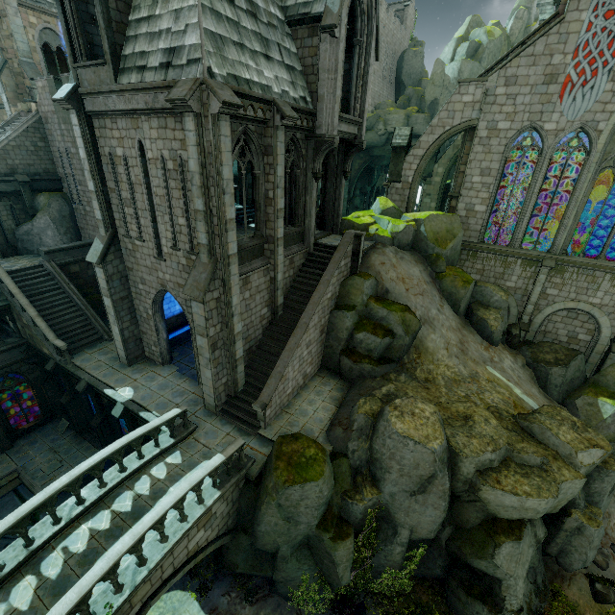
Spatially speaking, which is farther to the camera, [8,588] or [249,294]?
[249,294]

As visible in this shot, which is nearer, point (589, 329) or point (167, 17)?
point (167, 17)

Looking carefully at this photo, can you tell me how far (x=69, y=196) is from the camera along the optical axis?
871 inches

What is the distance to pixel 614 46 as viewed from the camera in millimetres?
14930

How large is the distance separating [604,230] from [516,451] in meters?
46.5

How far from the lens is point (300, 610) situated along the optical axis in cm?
1280

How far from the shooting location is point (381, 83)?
4428 cm

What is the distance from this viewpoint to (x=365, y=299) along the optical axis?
54.2ft

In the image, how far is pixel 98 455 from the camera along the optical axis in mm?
9906

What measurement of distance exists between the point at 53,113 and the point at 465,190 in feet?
88.2

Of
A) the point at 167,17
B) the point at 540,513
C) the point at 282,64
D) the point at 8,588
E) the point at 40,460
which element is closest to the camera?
the point at 8,588

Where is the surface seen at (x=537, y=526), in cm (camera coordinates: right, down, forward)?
(902, 857, 1205)

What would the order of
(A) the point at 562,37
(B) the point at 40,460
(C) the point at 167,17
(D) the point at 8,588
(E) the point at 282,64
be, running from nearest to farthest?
1. (D) the point at 8,588
2. (C) the point at 167,17
3. (E) the point at 282,64
4. (A) the point at 562,37
5. (B) the point at 40,460

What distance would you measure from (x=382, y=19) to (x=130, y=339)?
49.3m

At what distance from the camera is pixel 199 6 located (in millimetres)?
9391

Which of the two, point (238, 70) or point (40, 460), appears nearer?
point (238, 70)

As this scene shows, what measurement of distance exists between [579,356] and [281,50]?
22.5 m

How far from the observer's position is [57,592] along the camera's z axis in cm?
798

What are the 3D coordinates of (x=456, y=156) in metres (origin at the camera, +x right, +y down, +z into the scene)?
(14.30, -14.48, 29.42)

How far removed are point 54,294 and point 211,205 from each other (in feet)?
50.2

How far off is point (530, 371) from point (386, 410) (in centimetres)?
1263

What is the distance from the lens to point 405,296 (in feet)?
56.3

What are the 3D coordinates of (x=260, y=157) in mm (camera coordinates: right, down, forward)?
(-1915, -6178, 12633)
